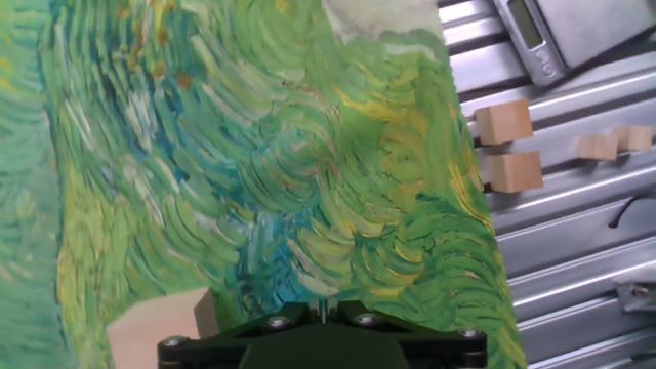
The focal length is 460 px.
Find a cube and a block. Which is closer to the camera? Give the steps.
Cube: pixel (516, 168), depth ≈ 36.6 cm
Block: pixel (178, 314), depth ≈ 32.1 cm
Compare the depths: 32.1 < 36.6
Answer: block
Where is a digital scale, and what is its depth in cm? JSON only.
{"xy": [566, 31], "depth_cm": 37.2}
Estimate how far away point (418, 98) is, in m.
0.383
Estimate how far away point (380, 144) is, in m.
0.383
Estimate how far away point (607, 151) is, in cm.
38.1
